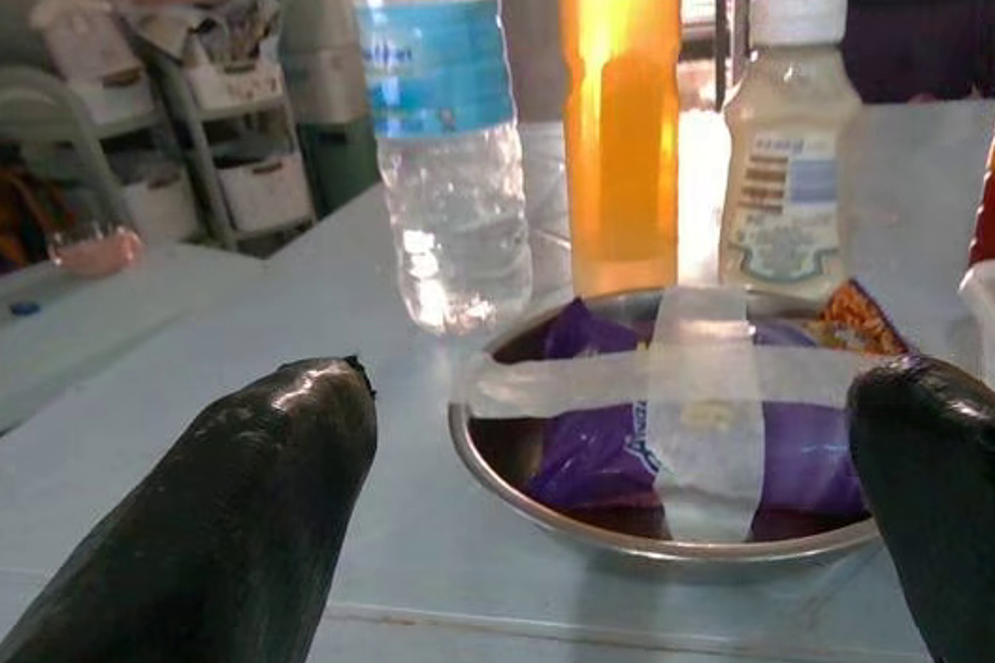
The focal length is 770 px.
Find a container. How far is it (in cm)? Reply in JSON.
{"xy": [619, 8], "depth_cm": 31.3}
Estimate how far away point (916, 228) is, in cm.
45.8
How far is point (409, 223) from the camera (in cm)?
34.7
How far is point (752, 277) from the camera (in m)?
0.351
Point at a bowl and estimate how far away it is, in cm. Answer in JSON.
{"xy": [496, 449], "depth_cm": 24.1}
